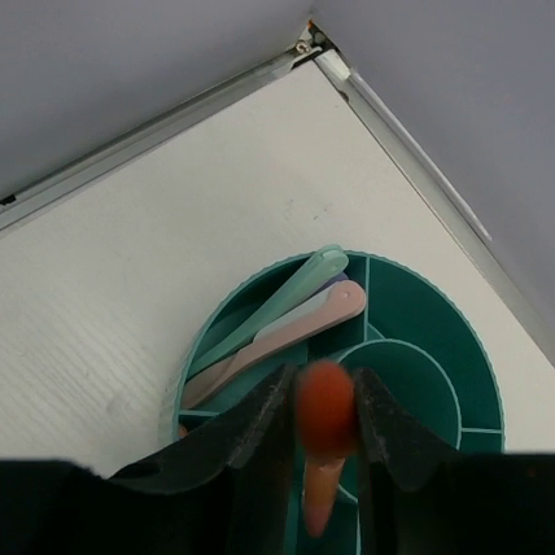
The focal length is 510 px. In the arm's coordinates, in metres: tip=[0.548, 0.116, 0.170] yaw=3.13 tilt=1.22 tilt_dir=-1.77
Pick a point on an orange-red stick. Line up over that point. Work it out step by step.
Orange-red stick: at (320, 448)
Going straight down, the gripper lands at: (325, 376)
Error right in the picture: about -0.009 m
Error up in the picture: about -0.022 m
Picture right, in the arm's axes = (cos(yaw), sin(yaw)) = (cos(3.13), sin(3.13)) = (-1.000, 0.012)
Picture up, in the arm's axes = (-sin(yaw), cos(yaw)) = (-0.012, -1.000)
Move = error right * picture right + error up * picture up = -0.009 * (-1.000, 0.012) + (-0.022) * (-0.012, -1.000) = (0.009, 0.022) m
Target = tip + move = (0.548, 0.116) + (0.009, 0.022) = (0.557, 0.138) m
Distance to move = sqrt(0.009^2 + 0.022^2) = 0.024 m
Lined up before the move (within 0.02 m)? 0.024 >= 0.02, so no
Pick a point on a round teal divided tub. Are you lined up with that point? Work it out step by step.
Round teal divided tub: at (453, 337)
Going straight down, the gripper lands at: (325, 376)
Error right in the picture: about 0.094 m
Error up in the picture: about 0.036 m
Picture right, in the arm's axes = (cos(yaw), sin(yaw)) = (cos(3.13), sin(3.13)) = (-1.000, 0.012)
Picture up, in the arm's axes = (-sin(yaw), cos(yaw)) = (-0.012, -1.000)
Move = error right * picture right + error up * picture up = 0.094 * (-1.000, 0.012) + 0.036 * (-0.012, -1.000) = (-0.094, -0.035) m
Target = tip + move = (0.548, 0.116) + (-0.094, -0.035) = (0.454, 0.081) m
Distance to move = sqrt((-0.094)^2 + (-0.035)^2) = 0.100 m
Lined up (within 0.02 m)? 0.100 >= 0.02, so no
